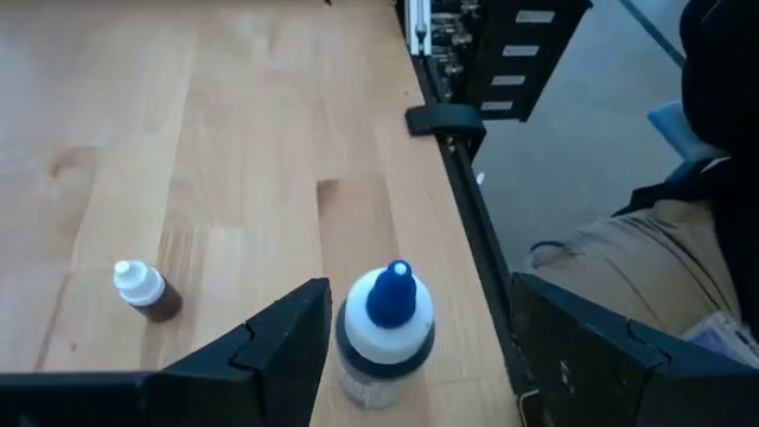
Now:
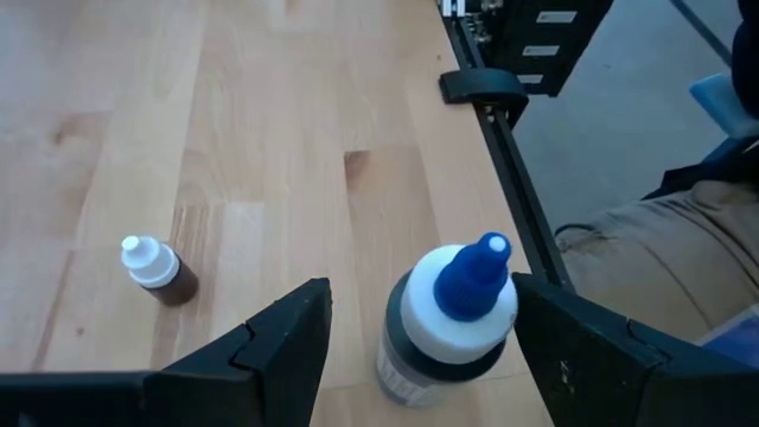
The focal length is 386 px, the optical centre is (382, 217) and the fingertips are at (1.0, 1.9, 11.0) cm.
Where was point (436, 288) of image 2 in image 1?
[366, 304]
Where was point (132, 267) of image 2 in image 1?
[122, 288]
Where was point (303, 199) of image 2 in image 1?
[278, 224]
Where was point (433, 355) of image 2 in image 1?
[370, 357]
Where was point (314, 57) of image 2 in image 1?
[293, 95]
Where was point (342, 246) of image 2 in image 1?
[312, 265]
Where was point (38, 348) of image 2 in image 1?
[36, 362]
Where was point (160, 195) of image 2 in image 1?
[148, 223]
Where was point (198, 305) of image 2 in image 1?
[181, 321]
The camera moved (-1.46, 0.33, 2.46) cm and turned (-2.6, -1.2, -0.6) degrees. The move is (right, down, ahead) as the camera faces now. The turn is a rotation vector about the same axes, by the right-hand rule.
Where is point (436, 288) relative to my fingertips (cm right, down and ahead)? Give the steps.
Same point in image 1: (366, 304)
Lens distortion: small
Corrected for the turn = (366, 304) rotated by (2.6, 1.2, 0.6) degrees = (373, 286)
Disparity in x = 373 - 436 = -63 px
Pixels from centre = 373 - 382 = -9 px
Depth = (focal length × move right - pixels from centre × move ahead) / disparity = (386 × (-1.46) - (-9) × 2.46) / (-63) = (-563.56 - (-22.14)) / (-63) = -541.42 / (-63) = 8.6 cm
Right of the camera = (x - centre x) × depth / focal length = (436 - 382) × 8.6 / 386 = 1.2 cm
Down from the camera = (y - centre y) × depth / focal length = (288 - 217) × 8.6 / 386 = 1.6 cm
Offset = (right, down, depth) - fingertips = (1.2, 1.6, 8.6) - (1.0, 1.9, 11.0) = (0.2, -0.3, -2.4) cm
Would the fingertips close on that exact spot? maybe
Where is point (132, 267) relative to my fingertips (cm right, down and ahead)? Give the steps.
Same point in image 1: (122, 288)
Lens distortion: small
Corrected for the turn = (122, 288) rotated by (2.6, 1.2, 0.6) degrees = (135, 267)
Disparity in x = 135 - 132 = 3 px, too small to triangulate
Depth ≈ 14.7 cm
Right of the camera ≈ -9.7 cm
Down from the camera ≈ 1.9 cm
Offset = (right, down, depth) - fingertips = (-9.7, 1.9, 14.7) - (1.0, 1.9, 11.0) = (-10.7, 0.0, 3.7) cm
Would the fingertips close on that exact spot? no
